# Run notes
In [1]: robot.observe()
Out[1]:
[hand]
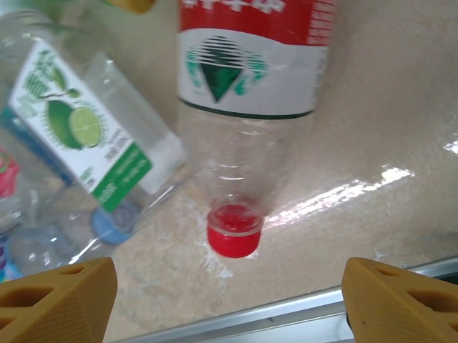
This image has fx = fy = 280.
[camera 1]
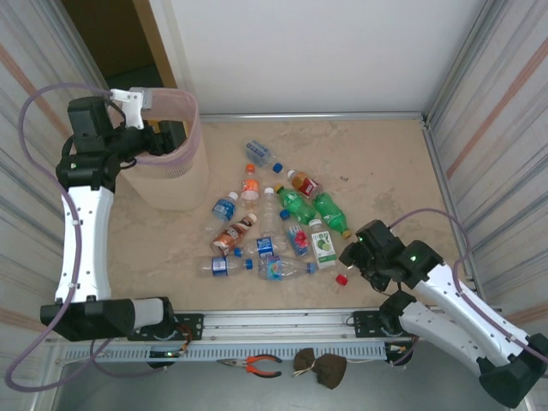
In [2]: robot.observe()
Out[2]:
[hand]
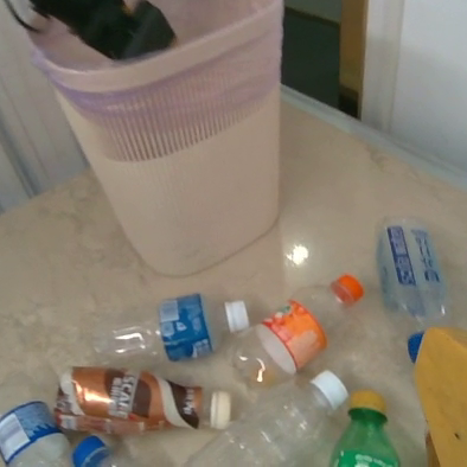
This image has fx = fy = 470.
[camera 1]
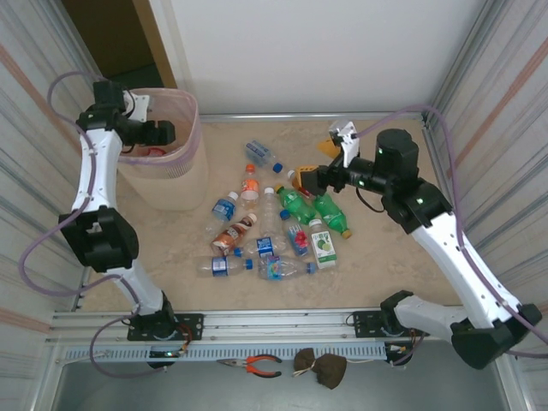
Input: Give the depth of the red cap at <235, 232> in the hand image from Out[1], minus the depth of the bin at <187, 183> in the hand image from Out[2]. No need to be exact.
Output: -336 millimeters
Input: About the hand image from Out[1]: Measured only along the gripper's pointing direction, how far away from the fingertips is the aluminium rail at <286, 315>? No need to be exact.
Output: 63 millimeters
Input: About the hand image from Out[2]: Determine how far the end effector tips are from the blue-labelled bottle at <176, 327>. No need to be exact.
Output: 389 millimeters
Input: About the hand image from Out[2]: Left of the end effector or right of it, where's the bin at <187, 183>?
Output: left
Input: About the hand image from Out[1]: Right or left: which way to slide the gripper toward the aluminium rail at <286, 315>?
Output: right
